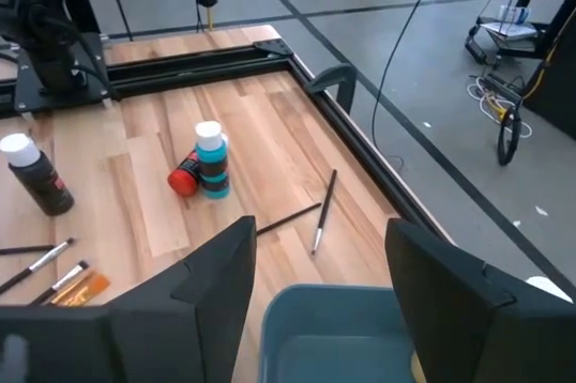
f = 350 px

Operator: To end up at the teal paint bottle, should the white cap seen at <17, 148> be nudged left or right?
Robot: right
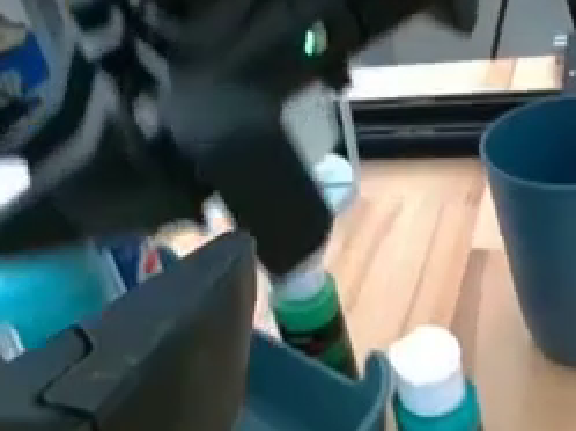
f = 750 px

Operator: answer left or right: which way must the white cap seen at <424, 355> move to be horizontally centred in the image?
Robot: left
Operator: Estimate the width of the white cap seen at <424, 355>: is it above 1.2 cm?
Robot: yes
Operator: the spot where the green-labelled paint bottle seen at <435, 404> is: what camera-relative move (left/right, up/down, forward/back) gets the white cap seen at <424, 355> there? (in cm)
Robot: right: 0.4 cm, down: 1.8 cm, back: 0.2 cm
